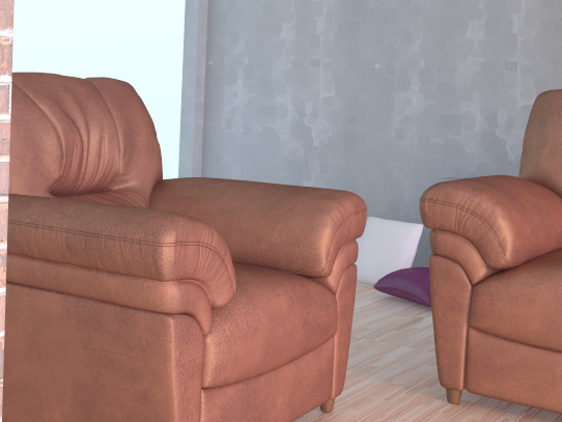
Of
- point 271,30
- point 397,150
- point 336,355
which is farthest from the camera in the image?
point 271,30

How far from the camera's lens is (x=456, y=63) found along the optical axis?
4473mm

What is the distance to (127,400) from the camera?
79.1 inches

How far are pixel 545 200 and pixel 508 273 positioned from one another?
1.62 ft

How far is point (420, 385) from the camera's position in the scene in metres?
2.95

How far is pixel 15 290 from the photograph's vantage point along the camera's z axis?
2134 millimetres

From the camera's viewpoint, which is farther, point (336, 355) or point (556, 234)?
point (556, 234)

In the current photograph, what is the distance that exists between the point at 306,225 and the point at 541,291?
674 mm

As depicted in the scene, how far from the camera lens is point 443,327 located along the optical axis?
275 centimetres

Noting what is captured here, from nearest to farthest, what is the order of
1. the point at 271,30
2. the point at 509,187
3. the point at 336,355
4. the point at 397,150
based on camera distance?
the point at 336,355 < the point at 509,187 < the point at 397,150 < the point at 271,30

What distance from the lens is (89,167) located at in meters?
2.59

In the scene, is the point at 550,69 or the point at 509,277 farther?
the point at 550,69

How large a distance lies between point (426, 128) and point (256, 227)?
2222 mm

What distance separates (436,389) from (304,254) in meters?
0.75

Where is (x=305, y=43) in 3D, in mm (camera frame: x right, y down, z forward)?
(131, -901, 4900)

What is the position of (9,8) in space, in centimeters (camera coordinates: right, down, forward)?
(-36, -27, 118)

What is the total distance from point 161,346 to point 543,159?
6.02ft

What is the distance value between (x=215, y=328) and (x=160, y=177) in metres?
0.94

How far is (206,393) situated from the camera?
2.05 metres

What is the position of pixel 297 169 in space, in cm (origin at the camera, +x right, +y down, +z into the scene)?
(9, -23, 499)

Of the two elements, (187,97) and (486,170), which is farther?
(187,97)

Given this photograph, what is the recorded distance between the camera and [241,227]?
102 inches

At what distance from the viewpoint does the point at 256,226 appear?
256 cm
